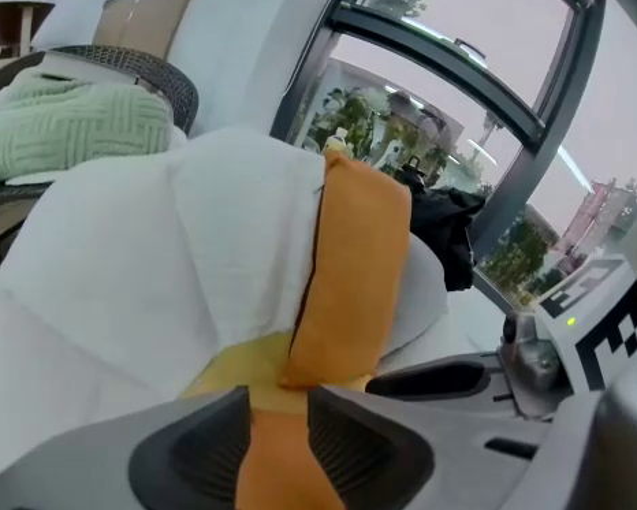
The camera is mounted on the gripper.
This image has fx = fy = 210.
farther one between pixel column 228, row 118 and pixel column 371, row 271 ... Pixel column 228, row 118.
camera range to pixel column 343, row 373 ... 12.2 inches.
pixel column 358, row 337 camera range ... 12.0 inches.
lens-to-pixel column 291, row 364 distance ... 11.1 inches.
pixel column 465, row 367 range from camera ... 5.0 inches.
